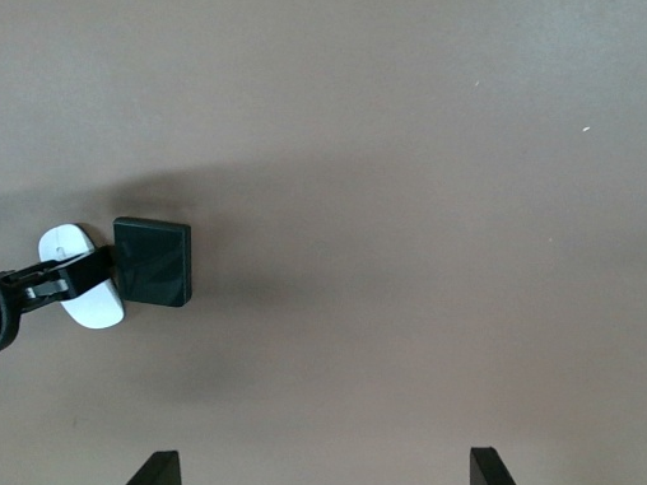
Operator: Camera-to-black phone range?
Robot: 466 millimeters
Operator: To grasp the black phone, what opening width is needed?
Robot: 73 millimeters
